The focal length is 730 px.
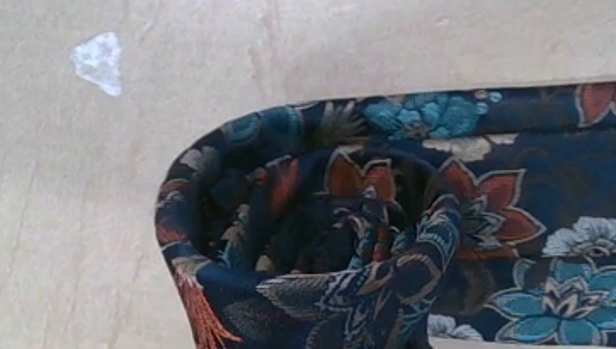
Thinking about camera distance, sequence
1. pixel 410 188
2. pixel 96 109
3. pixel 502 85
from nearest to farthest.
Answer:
pixel 410 188, pixel 502 85, pixel 96 109

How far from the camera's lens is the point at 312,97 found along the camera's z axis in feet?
0.653

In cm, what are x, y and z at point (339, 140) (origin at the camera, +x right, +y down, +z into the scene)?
(0.9, -0.9, 19.2)

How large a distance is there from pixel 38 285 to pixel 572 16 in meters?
0.182

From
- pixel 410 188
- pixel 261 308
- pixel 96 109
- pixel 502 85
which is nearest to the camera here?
pixel 261 308

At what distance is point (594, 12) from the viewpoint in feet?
0.569

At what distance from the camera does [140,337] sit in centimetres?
23.7

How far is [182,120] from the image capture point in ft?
0.694

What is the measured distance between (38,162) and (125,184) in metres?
0.029

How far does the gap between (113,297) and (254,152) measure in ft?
0.290

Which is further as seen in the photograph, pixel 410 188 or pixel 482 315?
pixel 482 315

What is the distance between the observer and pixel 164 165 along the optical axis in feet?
0.713

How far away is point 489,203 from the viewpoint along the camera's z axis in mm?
185

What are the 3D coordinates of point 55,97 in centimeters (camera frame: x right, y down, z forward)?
(-7.3, -2.2, 22.1)

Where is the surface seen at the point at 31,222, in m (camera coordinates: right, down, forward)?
(-0.087, 0.015, 0.236)

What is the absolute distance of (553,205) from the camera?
18.0 cm

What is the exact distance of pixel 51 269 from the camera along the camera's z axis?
0.784 feet

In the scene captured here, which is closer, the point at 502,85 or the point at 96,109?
the point at 502,85

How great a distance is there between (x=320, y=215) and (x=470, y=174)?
46 mm

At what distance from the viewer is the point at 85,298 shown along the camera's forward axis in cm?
23.9

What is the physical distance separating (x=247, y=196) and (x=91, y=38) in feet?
0.277
